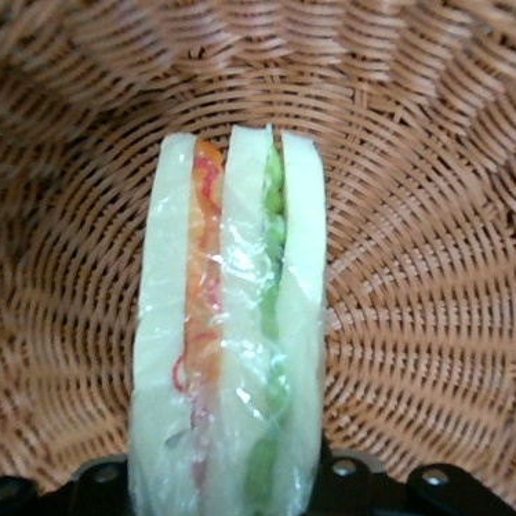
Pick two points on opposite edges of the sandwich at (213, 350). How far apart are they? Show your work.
True size ≈ 4.5 cm
Opposite edges: (133, 348), (322, 353)
Apparent size = √((322 - 133)² + (353 - 348)²) = 189 px
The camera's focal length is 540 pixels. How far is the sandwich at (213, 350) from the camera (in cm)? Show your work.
Distance from the camera = focal length · true size / apparent size = 540 · 4.5 / 189 = 12.9 cm
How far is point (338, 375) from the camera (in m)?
0.226
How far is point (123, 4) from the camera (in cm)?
17.5
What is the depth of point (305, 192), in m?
0.148
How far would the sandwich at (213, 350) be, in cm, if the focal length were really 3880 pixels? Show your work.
Distance from the camera = focal length · true size / apparent size = 3880 · 4.5 / 189 = 92.4 cm
